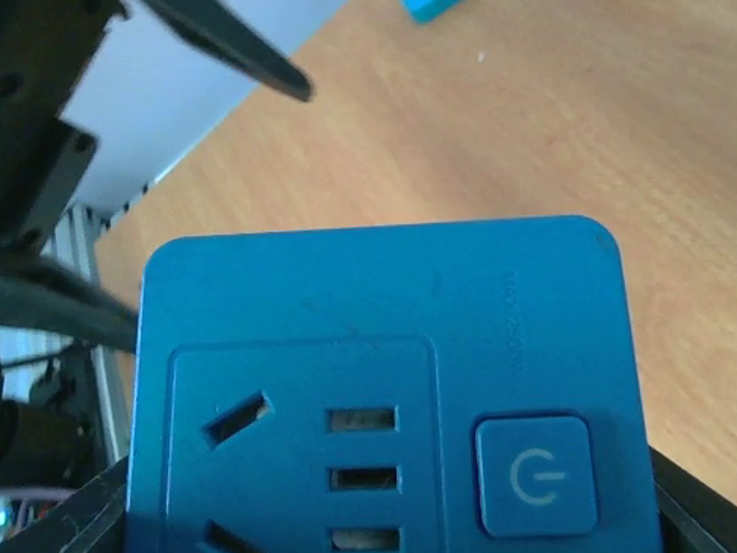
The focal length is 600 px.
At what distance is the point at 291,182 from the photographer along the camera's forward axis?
50.2 cm

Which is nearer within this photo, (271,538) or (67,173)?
(271,538)

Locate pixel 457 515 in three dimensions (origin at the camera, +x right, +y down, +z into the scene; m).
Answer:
(0.010, 0.025, 0.064)

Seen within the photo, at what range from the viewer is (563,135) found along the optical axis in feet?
1.220

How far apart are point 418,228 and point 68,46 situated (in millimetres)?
177

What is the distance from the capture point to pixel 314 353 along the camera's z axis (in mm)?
70

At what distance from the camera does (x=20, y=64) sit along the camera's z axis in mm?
179

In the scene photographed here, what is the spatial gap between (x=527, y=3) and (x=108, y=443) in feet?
1.542

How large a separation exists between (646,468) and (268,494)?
4.1cm

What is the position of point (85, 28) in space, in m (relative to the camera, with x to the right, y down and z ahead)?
(-0.095, -0.084, 0.199)

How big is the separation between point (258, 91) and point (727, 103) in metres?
0.425

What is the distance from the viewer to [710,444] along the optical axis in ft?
0.853

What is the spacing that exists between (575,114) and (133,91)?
0.467 metres

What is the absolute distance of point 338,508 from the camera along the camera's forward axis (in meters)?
0.066

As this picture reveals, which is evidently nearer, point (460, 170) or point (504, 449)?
point (504, 449)

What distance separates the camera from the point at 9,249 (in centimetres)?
21.0

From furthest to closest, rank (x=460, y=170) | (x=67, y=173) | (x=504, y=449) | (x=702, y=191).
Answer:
1. (x=460, y=170)
2. (x=702, y=191)
3. (x=67, y=173)
4. (x=504, y=449)

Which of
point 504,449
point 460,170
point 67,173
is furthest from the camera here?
point 460,170

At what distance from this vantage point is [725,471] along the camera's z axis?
0.253 meters

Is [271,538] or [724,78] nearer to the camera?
[271,538]

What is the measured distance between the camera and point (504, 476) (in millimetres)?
63

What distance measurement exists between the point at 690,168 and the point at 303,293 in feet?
1.027

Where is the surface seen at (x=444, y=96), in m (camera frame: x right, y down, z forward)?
(0.058, -0.137, 0.446)
